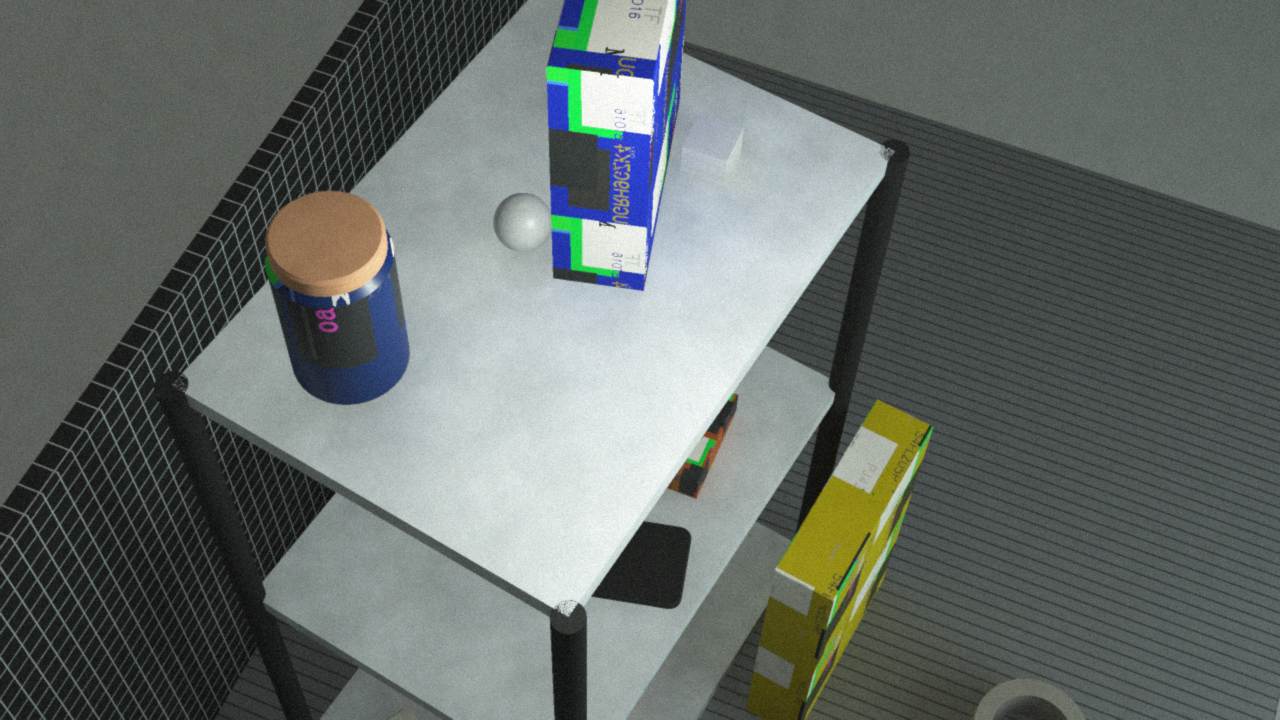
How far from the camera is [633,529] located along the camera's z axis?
1.033 meters

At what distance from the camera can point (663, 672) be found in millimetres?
1629

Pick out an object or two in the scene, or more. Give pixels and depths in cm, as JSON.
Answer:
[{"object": "ball", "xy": [522, 222], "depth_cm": 110.7}]

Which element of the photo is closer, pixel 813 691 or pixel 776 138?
pixel 776 138

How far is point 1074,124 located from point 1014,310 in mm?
1497

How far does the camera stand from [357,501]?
1.042 metres

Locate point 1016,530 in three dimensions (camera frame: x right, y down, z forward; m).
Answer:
(0.391, 0.177, 1.743)

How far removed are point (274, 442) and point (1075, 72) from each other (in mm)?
2626

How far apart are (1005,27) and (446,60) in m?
2.081

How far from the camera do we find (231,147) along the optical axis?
10.469ft

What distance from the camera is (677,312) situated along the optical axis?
1114 millimetres

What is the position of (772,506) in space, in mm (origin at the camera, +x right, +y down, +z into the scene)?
(138, 153, 1752)

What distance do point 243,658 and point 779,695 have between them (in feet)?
1.700

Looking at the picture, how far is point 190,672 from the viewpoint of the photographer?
151.3 cm

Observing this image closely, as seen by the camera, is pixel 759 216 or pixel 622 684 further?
pixel 622 684

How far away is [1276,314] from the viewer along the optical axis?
1.905 m

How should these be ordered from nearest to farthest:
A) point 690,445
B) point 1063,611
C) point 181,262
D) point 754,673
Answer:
1. point 690,445
2. point 181,262
3. point 754,673
4. point 1063,611

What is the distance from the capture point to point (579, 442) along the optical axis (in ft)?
3.467
